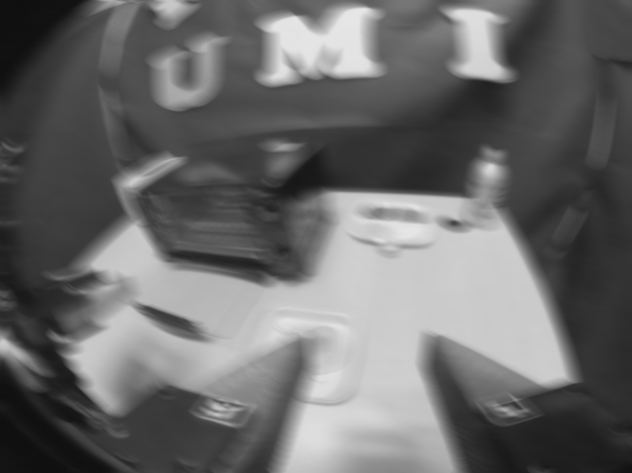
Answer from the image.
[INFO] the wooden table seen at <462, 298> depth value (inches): 14.1
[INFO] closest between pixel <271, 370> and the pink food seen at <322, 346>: pixel <271, 370>
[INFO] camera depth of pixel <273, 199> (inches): 14.3
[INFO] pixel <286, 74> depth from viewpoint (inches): 24.2
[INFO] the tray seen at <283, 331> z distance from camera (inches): 14.6
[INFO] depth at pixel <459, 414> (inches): 2.8
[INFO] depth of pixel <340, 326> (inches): 14.3
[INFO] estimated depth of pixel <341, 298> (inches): 16.1
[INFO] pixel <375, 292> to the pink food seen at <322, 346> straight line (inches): 5.3
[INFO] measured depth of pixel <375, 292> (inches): 16.1
